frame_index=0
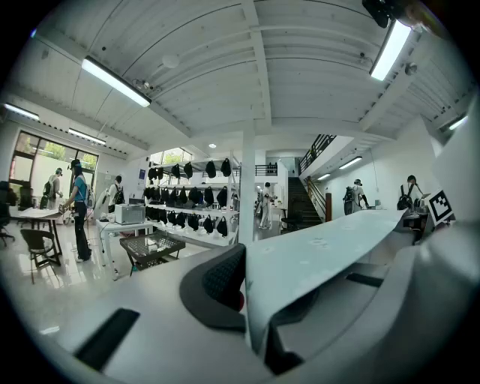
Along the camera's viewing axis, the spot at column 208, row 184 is 5 feet out.
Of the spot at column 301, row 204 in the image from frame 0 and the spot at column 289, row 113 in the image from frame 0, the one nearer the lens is the spot at column 289, row 113 in the image from frame 0.
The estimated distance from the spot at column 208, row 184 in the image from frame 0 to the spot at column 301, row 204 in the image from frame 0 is 9 feet.
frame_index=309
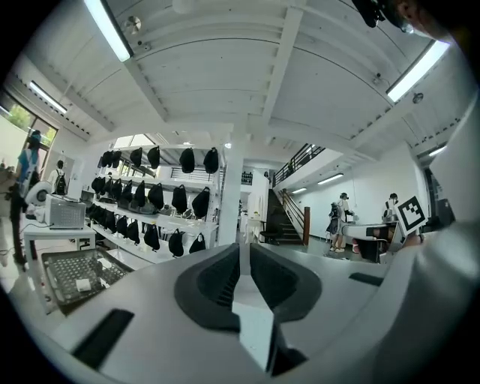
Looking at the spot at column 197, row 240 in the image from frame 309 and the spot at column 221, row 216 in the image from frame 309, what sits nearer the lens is the spot at column 197, row 240 in the image from frame 309.
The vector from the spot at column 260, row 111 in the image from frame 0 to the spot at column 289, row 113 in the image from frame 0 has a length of 2 feet.
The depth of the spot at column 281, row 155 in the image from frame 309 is 25 feet.
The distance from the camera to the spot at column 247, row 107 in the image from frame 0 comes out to 6 feet.
